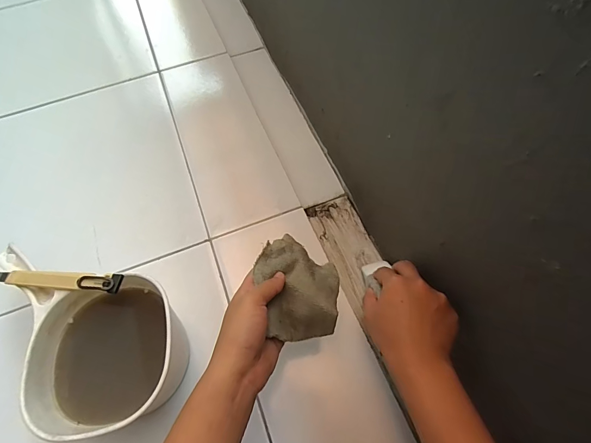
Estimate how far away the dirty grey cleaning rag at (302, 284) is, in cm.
35.8
